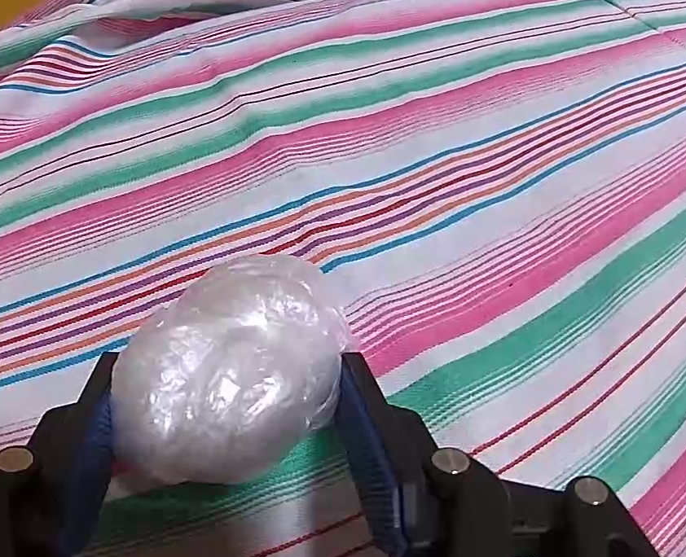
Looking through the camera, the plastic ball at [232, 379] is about 3.7 in away.
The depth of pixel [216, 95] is 8.8 in.
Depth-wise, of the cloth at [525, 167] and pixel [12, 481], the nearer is pixel [12, 481].
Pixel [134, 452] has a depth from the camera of 3.5 in.
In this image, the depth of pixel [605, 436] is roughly 4.6 in.
